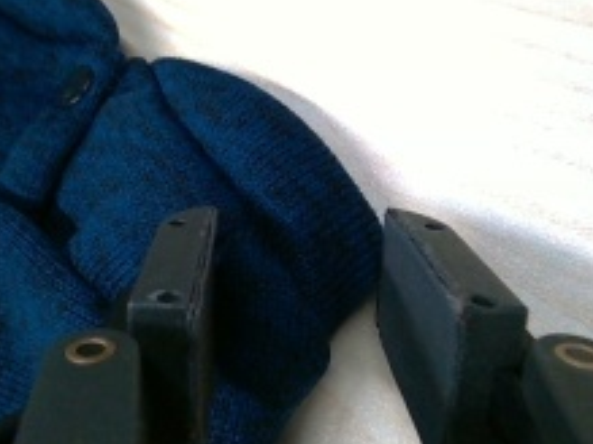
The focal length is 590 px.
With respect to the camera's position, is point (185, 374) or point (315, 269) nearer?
point (185, 374)

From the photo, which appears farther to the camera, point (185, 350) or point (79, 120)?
point (79, 120)

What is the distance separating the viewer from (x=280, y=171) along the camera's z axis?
0.098 meters

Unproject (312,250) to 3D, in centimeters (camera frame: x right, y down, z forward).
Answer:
(0.2, 0.5, 9.7)

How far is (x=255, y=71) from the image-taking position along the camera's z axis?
148 millimetres

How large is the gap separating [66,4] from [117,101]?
4.6 centimetres

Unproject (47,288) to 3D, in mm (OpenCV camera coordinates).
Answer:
(-43, 12, 99)

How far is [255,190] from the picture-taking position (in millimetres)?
98

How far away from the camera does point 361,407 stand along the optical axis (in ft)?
0.391

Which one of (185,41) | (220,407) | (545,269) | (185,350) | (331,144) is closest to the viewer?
(185,350)

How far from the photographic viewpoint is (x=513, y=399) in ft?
0.231

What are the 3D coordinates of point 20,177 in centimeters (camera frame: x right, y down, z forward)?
(-6.0, -1.0, 12.3)

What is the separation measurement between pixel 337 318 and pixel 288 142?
0.032m

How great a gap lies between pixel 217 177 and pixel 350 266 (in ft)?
0.092

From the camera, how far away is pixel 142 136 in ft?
0.374

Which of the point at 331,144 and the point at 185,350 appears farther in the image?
the point at 331,144

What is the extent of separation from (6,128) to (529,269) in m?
0.122

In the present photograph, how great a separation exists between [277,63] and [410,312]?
82 millimetres

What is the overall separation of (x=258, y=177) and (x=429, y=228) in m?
0.028

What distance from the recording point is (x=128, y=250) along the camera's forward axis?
99 mm

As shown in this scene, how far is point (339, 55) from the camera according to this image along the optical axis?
0.141 meters

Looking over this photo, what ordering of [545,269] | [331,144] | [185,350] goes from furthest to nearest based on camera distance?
[331,144], [545,269], [185,350]

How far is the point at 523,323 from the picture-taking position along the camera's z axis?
0.071 m
